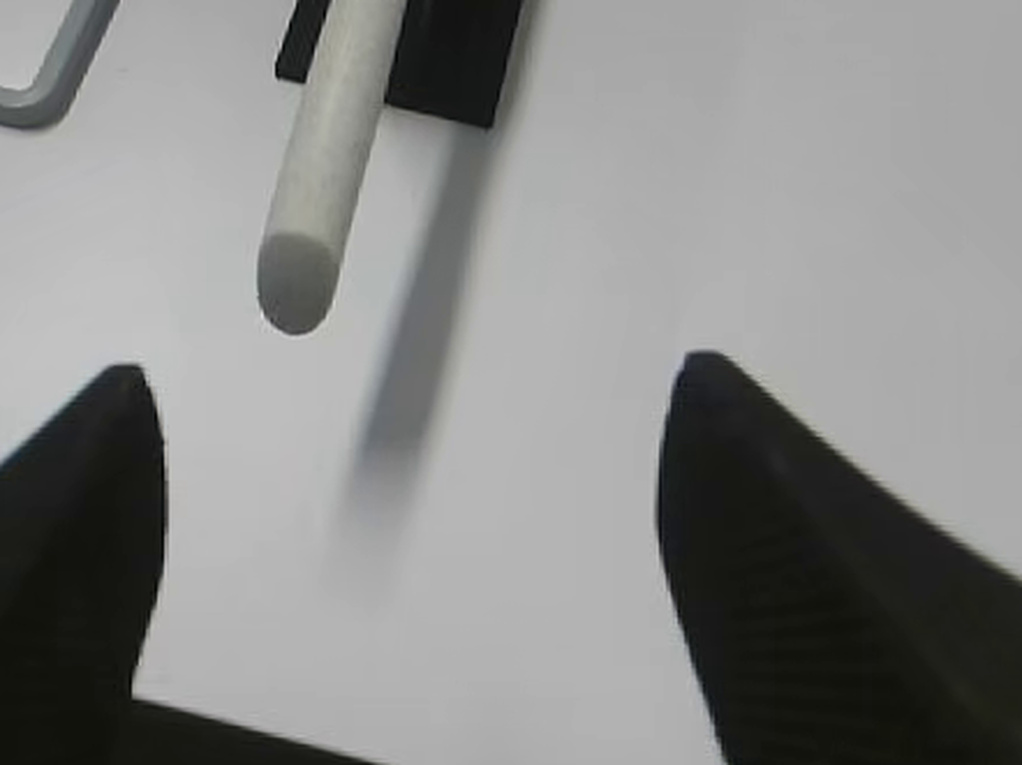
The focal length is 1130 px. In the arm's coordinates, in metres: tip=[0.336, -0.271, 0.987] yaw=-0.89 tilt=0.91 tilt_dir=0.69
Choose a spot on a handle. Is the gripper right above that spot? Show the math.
Handle: at (322, 172)
Going straight down, the gripper lands at: (417, 673)
Gap right in the picture ≈ -0.020 m
Gap up in the picture ≈ 0.090 m
Picture right, in the arm's axes = (cos(yaw), sin(yaw)) = (cos(-0.89), sin(-0.89)) = (0.629, -0.777)
Picture up, in the arm's axes = (-sin(yaw), cos(yaw)) = (0.777, 0.629)
Move = gap right × picture right + gap up × picture up = -0.020 × (0.629, -0.777) + 0.090 × (0.777, 0.629) = (0.057, 0.072) m
Target = tip + move = (0.336, -0.271) + (0.057, 0.072) = (0.393, -0.199) m
Distance to move = √(0.057² + 0.072²) = 0.092 m
Lined up (within 0.02 m)? 0.092 ≥ 0.02, so no
